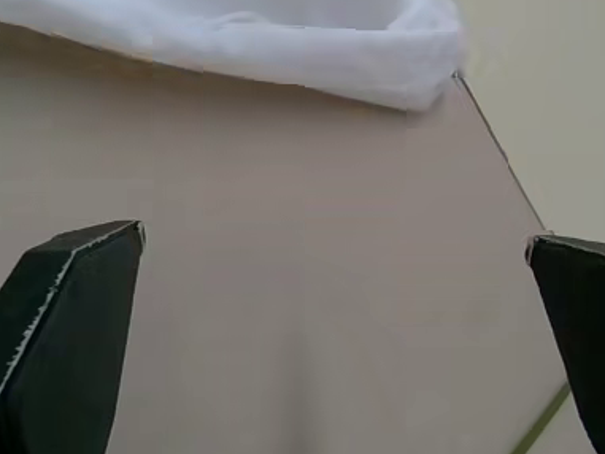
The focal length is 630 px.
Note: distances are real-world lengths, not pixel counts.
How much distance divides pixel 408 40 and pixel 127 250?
178mm

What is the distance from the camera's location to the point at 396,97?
24.6 centimetres

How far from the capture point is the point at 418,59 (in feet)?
0.81

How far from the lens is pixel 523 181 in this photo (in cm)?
29.7

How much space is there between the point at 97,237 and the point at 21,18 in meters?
0.09

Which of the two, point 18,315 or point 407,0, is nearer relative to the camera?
point 18,315

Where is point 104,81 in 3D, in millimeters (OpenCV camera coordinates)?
(-55, -40, 173)

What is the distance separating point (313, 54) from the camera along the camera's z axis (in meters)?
0.21

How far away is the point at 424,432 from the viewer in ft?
0.65

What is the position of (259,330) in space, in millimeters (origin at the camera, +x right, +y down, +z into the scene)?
(-12, 29, 176)

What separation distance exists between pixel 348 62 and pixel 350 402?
0.377ft

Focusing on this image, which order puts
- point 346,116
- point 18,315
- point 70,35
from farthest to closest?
point 346,116 > point 70,35 > point 18,315

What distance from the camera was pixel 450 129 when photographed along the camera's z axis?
11.03 inches

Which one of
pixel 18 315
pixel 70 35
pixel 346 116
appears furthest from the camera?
pixel 346 116

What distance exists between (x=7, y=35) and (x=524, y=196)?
0.744 feet

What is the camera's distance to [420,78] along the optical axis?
0.25 metres

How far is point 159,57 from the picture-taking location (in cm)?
17.6

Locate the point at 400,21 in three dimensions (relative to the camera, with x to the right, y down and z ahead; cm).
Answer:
(4.0, -8.3, 25.0)

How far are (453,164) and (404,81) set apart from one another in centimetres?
4.6

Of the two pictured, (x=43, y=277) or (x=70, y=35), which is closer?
(x=43, y=277)

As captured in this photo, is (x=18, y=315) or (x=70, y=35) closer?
(x=18, y=315)

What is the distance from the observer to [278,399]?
0.561 feet
